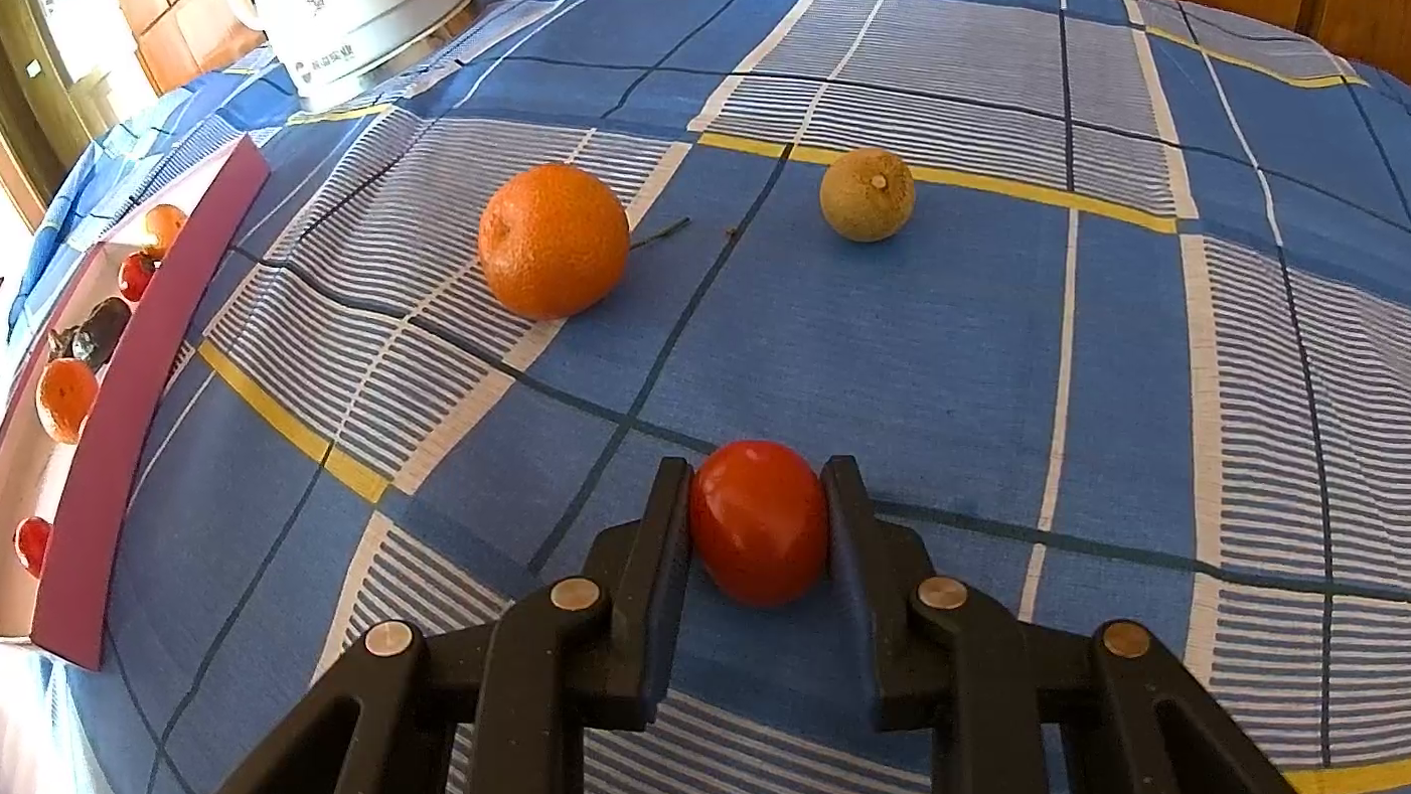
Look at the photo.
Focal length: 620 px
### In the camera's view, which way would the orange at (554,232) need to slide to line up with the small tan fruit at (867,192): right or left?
Right

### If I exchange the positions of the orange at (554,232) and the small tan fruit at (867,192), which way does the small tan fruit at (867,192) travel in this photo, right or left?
Left

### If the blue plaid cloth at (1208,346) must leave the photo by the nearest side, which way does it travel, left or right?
Right

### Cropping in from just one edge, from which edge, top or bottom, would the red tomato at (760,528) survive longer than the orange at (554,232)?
Top

